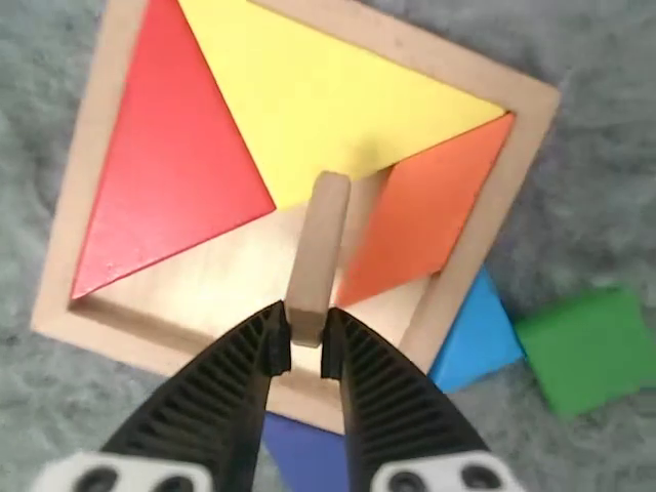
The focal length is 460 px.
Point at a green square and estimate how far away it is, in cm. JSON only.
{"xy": [588, 347], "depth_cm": 14.9}
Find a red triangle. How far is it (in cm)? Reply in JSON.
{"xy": [180, 183], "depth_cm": 13.7}
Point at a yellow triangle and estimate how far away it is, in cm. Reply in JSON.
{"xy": [318, 103], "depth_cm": 13.0}
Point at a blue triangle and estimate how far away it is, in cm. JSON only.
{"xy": [482, 343], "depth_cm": 14.9}
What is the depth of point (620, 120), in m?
0.138
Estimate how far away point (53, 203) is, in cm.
14.7
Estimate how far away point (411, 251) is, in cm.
14.1
